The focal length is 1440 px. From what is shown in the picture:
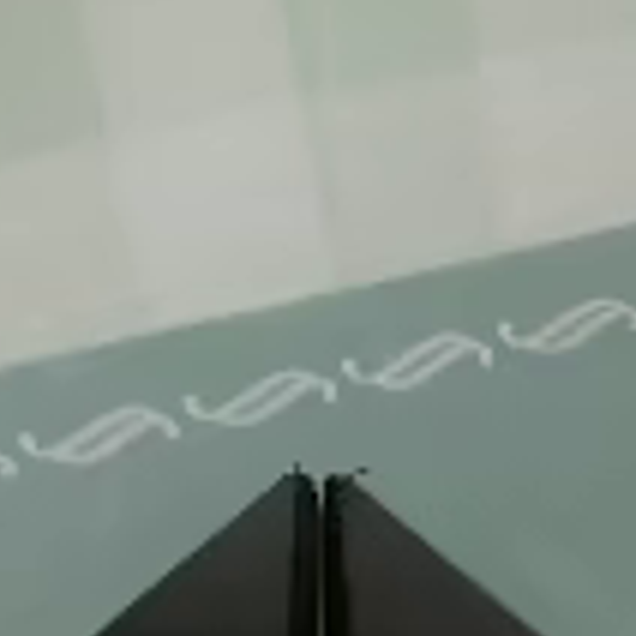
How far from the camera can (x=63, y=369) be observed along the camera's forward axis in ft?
0.975

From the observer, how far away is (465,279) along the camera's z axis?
0.304m

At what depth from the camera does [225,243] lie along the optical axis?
296 millimetres

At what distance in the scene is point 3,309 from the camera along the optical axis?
293mm

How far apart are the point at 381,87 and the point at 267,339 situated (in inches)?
2.25

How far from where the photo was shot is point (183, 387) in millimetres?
301

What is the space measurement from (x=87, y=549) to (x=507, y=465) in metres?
0.092

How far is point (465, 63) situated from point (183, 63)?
5.8cm

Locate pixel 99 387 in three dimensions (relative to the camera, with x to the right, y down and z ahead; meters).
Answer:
(-0.045, 0.014, 0.299)

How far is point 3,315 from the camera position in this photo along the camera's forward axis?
29.3cm

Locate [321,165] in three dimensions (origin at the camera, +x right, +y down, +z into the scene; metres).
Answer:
(0.001, -0.031, 0.296)

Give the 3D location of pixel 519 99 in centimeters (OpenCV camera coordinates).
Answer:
(4.2, -4.5, 29.8)

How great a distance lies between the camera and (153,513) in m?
0.305

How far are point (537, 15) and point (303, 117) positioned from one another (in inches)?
2.07

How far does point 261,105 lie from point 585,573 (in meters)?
0.126

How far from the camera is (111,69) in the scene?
0.938 feet

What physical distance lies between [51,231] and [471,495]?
106mm

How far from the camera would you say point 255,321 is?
301 mm
